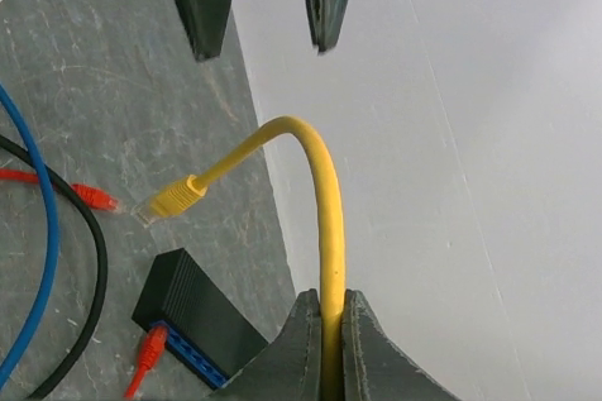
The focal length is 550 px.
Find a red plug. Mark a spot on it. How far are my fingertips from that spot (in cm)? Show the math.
Where the fingertips would meet: pixel (334, 300), depth ≈ 14.9 cm
Red plug: pixel (98, 197), depth ≈ 39.3 cm
Forward = object depth - fingertip depth = 39.3 - 14.9 = 24.4 cm
Right of the fingertips ≈ -17.3 cm
Down from the fingertips ≈ -4.6 cm
Total distance = √(forward² + right² + down²) = √(24.4² + (-17.3)² + (-4.6)²) = 30.3 cm
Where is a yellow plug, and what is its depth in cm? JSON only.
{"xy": [182, 191], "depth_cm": 25.3}
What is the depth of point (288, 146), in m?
0.72
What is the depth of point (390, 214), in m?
0.67
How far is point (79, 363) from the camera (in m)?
0.35
